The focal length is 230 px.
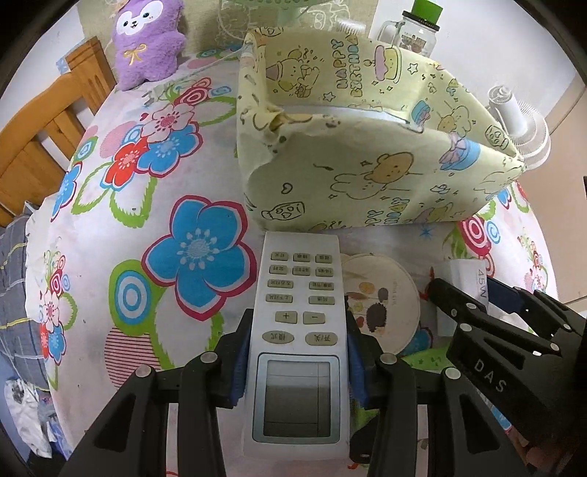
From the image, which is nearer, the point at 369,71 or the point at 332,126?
the point at 332,126

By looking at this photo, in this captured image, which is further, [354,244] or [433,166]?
[354,244]

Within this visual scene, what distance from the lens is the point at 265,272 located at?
0.372 ft

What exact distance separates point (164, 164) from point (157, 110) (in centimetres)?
11.9

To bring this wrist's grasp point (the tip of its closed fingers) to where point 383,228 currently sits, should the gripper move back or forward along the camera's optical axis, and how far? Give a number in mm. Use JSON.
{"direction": "forward", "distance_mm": 37}

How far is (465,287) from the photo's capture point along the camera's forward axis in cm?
12.5

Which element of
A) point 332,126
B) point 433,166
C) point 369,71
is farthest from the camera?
point 369,71

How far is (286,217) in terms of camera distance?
5.09 inches

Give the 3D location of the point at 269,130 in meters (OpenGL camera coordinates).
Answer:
(-0.009, 0.041, -0.064)

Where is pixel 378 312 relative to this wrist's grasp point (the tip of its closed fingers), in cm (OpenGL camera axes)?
(5.4, -0.2, -0.7)

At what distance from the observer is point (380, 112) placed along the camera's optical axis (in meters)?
0.206

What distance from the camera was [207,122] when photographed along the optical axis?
19.4 cm

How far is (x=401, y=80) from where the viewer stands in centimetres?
16.2

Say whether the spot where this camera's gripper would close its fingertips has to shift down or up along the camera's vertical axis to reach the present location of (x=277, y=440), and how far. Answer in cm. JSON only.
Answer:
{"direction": "down", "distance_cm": 3.6}

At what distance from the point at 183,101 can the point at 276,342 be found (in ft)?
0.958

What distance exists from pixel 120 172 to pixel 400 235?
0.899 feet

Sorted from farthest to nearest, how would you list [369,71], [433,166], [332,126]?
[369,71]
[433,166]
[332,126]

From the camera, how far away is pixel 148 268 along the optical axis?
142mm

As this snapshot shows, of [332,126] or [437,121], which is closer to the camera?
[332,126]

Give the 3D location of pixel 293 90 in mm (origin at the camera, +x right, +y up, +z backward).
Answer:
(-3, 160, -173)

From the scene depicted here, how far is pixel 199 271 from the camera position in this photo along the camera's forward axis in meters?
0.146

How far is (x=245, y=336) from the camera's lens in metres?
0.091

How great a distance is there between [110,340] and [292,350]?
147 millimetres

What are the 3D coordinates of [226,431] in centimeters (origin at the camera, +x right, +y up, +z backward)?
(-4.7, -11.7, -11.2)

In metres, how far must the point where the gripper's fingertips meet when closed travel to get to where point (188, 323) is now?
0.073

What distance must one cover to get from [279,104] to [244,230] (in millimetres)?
137

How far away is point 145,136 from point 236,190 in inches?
5.88
